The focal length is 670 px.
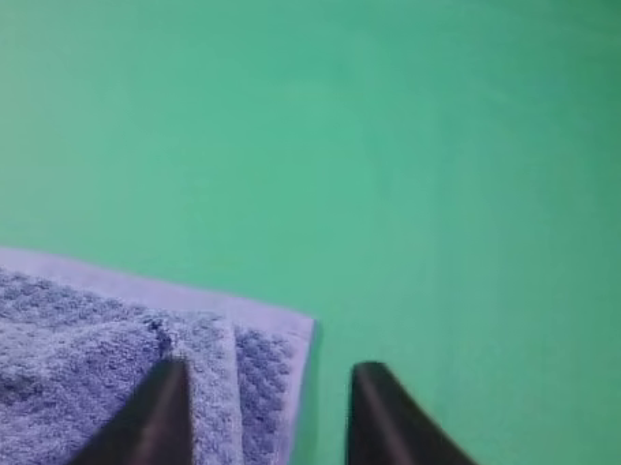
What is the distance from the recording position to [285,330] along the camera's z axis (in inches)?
13.09

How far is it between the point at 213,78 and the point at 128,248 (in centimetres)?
11.2

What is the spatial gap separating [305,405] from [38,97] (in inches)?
8.52

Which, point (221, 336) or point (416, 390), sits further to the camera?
point (416, 390)

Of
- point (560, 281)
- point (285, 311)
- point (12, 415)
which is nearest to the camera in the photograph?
point (12, 415)

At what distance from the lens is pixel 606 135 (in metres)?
0.409

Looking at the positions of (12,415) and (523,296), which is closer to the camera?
(12,415)

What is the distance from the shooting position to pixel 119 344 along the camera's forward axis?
284 millimetres

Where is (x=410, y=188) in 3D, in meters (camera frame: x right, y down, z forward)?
(0.055, -0.024, 0.376)

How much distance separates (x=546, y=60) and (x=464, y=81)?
5.6 cm

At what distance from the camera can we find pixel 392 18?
41.6 centimetres

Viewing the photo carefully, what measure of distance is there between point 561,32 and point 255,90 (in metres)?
0.198

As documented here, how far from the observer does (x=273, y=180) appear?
365 mm

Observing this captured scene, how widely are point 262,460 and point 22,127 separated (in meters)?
0.212

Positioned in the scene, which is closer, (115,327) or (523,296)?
(115,327)

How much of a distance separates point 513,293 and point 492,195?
0.184 ft

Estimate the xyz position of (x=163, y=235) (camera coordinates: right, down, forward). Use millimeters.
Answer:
(-76, 1, 344)

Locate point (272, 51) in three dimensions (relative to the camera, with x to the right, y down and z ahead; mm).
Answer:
(-22, -107, 394)

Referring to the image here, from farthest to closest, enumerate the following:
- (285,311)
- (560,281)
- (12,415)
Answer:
(560,281), (285,311), (12,415)

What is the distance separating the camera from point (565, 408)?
0.347 metres

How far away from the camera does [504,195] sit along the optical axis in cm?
38.4

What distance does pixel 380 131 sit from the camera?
15.19 inches

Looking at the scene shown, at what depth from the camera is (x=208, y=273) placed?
0.340 meters
